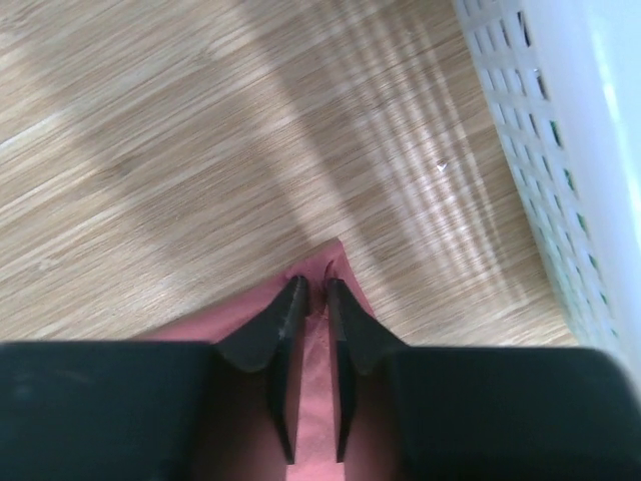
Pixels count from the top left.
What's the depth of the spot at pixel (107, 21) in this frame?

The estimated depth of the spot at pixel (107, 21) from the camera is 0.122m.

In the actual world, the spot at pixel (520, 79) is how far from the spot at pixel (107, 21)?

The segment joining the spot at pixel (520, 79) and the spot at pixel (107, 21) has a length of 0.123m.

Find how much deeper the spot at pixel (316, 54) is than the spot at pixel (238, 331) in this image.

The additional distance from the camera to the spot at pixel (316, 54), beyond the spot at pixel (238, 331), is 0.037m.

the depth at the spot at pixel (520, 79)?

Measured from the camera, the spot at pixel (520, 79) is 0.098m away.

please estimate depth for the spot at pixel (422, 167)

The camera depth at the spot at pixel (422, 167) is 0.142m.

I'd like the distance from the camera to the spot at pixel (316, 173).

From the viewpoint of this photo, the spot at pixel (316, 173) is 0.140m away.

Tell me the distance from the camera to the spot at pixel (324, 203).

The camera depth at the spot at pixel (324, 203) is 0.143m.

